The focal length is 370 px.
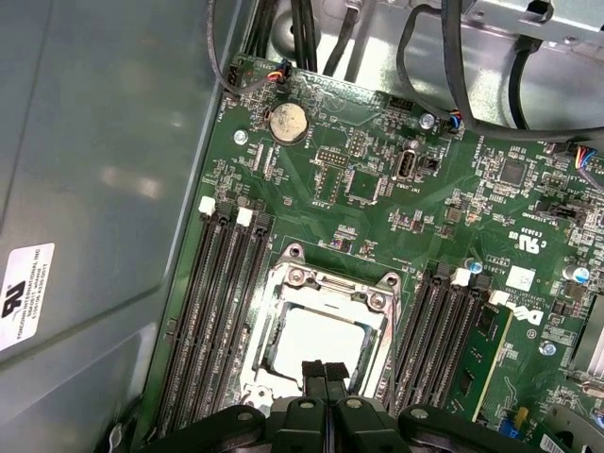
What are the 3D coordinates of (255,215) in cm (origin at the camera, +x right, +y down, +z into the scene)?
(-2.4, -0.8, 19.7)

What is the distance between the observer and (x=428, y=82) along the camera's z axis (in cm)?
21.0

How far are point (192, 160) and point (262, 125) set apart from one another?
1.67 inches

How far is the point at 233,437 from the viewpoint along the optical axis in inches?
3.73

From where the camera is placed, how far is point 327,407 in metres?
0.117

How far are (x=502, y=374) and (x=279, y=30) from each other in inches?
9.17

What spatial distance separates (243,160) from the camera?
20.7 cm

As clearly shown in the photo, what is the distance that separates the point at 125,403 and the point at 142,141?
0.517 feet

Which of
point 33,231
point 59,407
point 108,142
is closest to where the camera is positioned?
point 33,231

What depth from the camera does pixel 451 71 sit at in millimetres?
146

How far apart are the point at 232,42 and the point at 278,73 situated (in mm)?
39

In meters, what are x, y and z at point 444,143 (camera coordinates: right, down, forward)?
(0.077, -0.047, 0.199)

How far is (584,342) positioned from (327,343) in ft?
0.452

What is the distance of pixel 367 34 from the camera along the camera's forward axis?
0.693 ft

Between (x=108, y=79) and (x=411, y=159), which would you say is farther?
(x=411, y=159)

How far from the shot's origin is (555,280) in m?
0.201

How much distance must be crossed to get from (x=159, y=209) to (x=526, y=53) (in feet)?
0.677

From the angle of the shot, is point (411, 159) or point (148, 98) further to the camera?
point (411, 159)

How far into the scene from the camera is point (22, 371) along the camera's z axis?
114mm

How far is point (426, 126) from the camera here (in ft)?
0.653

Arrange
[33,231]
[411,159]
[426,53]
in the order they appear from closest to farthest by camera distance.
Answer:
[33,231] < [411,159] < [426,53]

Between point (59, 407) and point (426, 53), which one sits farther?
point (426, 53)

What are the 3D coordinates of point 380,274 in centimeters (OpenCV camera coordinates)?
(4.4, 2.4, 20.7)
